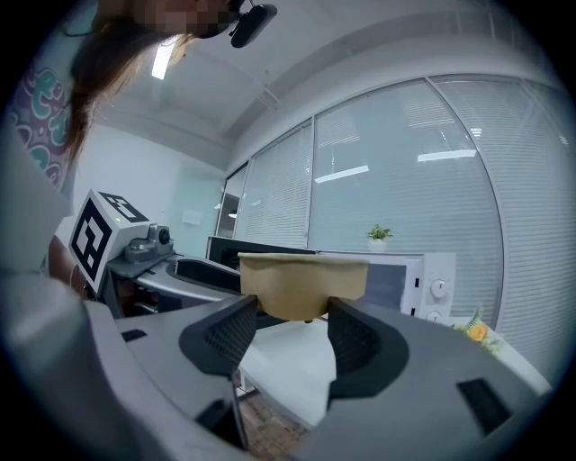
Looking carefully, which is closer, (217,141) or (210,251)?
(210,251)

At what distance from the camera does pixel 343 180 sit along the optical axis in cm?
80.5

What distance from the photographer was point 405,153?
0.558 metres

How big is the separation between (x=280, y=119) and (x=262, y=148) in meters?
0.470

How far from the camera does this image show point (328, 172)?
88.9 centimetres

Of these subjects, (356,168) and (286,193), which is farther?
(286,193)

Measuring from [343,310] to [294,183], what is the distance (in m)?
1.110

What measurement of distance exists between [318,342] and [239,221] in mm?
1557

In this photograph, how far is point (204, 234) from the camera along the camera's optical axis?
212.2 centimetres

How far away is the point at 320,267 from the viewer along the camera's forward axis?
103 mm

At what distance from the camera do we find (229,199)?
227.8 centimetres

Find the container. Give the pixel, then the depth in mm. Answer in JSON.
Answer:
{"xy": [301, 283], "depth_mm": 102}

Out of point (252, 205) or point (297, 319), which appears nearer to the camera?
point (297, 319)

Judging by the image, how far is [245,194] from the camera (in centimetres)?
169.1

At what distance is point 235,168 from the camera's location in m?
2.126

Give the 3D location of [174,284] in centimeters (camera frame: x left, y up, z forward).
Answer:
(9.0, -4.2, 8.3)

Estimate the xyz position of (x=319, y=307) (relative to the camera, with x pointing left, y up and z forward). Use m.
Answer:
(-0.025, -0.064, 0.103)

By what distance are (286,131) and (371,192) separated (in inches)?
48.34
